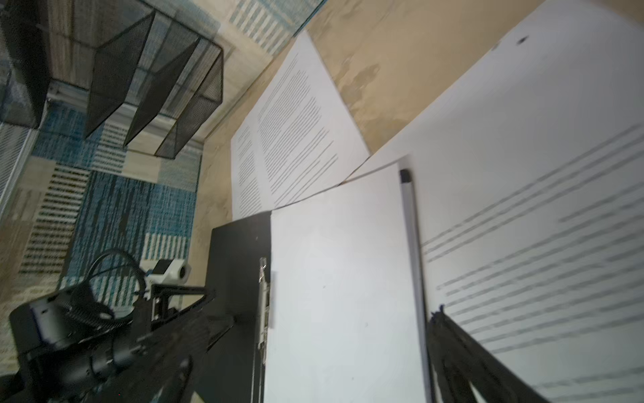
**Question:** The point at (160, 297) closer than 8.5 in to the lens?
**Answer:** nope

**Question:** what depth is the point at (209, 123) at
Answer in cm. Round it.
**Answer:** Estimated at 68 cm.

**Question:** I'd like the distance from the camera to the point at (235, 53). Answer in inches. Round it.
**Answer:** 20 in from the camera.

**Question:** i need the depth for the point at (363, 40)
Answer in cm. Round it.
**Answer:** Roughly 29 cm.

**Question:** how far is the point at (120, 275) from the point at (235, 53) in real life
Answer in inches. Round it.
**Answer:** That's roughly 24 in.

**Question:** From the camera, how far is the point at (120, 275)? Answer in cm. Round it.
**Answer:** Depth: 59 cm.

